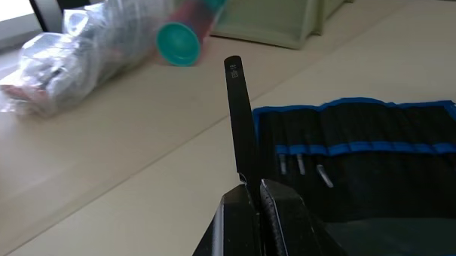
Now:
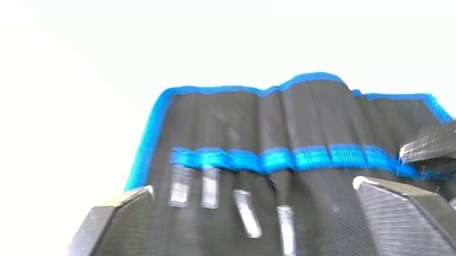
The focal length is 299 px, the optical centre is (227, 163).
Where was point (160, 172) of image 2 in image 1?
[268, 157]
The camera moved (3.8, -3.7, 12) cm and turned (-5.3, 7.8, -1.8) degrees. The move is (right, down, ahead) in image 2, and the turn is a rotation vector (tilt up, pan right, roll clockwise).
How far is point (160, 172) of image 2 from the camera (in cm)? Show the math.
Match in image 1: (268, 157)
Lens distortion: small
Without the rotation = (268, 157) rotated by (5.3, -7.8, 1.8) degrees = (228, 130)
Shift in x = 228 − 160 = 68 px
Pixels from centre = 228 − 227 = 1 px
Depth = (focal length × move right − pixels from centre × move ahead) / shift = (299 × 3.8 − 1 × 12) / 68 = (1136.2 − 12) / 68 = 1124.2 / 68 = 16.5 cm
